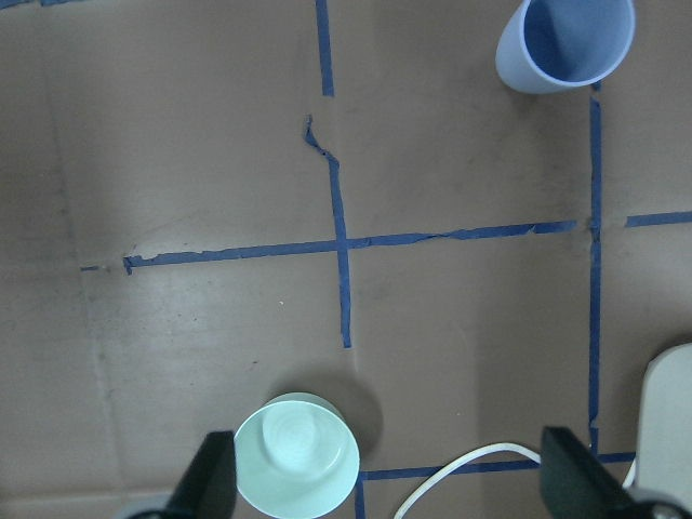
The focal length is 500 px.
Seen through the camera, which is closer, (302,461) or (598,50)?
(598,50)

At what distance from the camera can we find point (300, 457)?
500mm

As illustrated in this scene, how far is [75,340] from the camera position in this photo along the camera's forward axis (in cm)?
48.6

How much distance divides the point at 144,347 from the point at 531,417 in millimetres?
387

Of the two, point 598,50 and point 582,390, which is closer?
point 598,50

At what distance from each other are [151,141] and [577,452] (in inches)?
17.03

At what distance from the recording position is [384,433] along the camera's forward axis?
499mm

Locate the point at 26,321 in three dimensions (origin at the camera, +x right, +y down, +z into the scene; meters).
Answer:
(-0.317, 0.064, 0.484)

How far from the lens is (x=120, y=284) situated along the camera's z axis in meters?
0.48

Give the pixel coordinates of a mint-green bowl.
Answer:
(297, 452)

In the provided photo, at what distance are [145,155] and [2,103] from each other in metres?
0.14

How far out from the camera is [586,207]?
0.46 m

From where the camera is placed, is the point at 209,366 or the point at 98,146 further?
the point at 209,366

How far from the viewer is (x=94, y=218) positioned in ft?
1.53

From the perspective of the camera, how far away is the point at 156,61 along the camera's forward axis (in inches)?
17.36

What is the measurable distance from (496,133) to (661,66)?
0.507 ft

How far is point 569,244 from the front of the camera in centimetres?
46.5

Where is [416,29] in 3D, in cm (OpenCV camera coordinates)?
(5.6, -19.7, 43.5)
